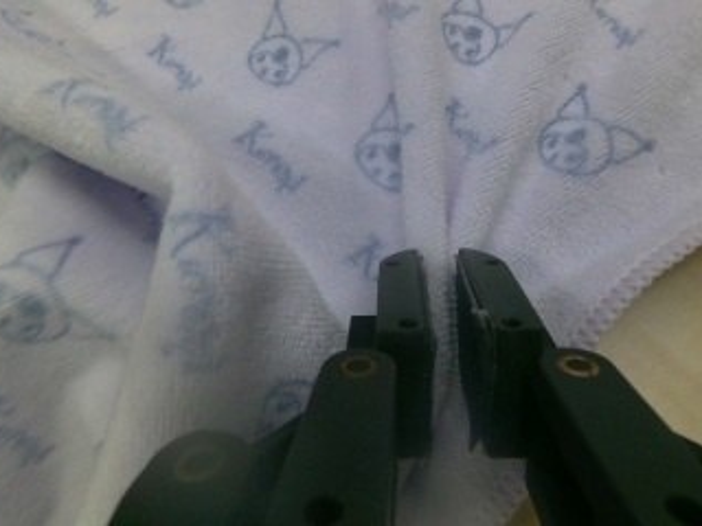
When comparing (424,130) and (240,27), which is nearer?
(424,130)

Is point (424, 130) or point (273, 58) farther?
point (273, 58)

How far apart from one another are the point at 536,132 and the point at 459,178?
0.92 inches

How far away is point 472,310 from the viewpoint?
82 millimetres

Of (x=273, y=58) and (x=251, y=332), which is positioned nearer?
(x=251, y=332)

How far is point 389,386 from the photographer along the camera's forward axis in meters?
0.06

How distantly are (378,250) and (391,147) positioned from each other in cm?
3.4

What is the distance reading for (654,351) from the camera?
0.12 meters

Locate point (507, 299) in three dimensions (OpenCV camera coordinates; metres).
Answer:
(0.027, 0.006, 0.080)

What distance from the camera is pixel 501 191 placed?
117 mm

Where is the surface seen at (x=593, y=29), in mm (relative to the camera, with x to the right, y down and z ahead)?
(72, -69, 134)

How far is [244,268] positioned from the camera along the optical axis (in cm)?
11.1

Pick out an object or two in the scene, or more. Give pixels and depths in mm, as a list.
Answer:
- towel [391,132]: 141 mm

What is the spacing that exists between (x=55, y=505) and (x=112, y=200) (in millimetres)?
86

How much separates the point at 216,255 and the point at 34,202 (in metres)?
0.07

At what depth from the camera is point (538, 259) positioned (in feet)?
0.36

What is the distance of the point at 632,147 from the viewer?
111 mm

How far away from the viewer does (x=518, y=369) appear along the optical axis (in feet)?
0.24
